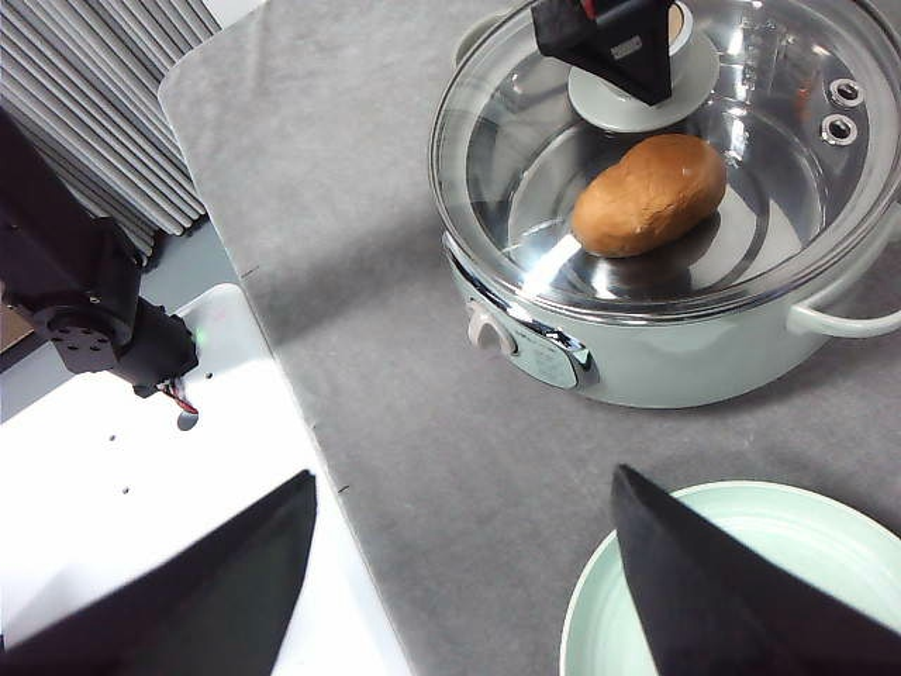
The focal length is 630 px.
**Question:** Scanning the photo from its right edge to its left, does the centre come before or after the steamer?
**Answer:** after

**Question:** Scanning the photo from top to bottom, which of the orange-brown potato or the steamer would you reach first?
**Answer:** the orange-brown potato

